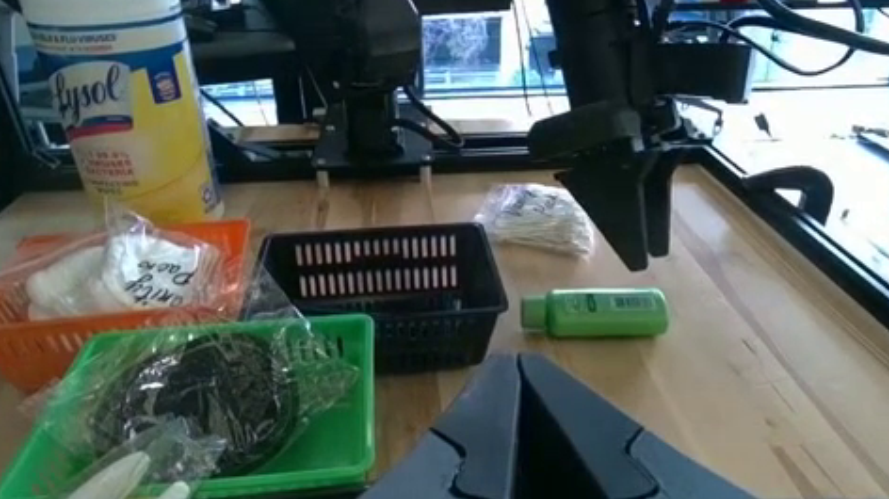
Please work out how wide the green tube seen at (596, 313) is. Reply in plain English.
Just about 3.3 cm.
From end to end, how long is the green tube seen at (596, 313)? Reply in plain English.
Probably 10.0 cm.
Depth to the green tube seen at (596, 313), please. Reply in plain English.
Close to 40.7 cm.
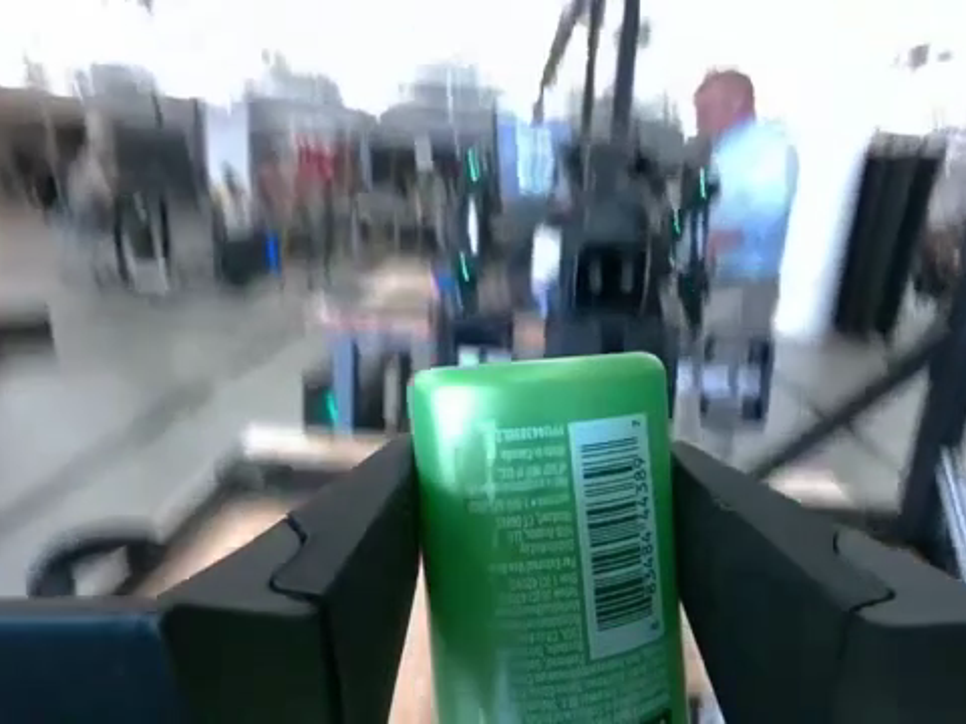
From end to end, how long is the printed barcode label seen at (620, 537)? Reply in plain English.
Probably 3.2 cm.
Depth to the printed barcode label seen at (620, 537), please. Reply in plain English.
Close to 8.8 cm.
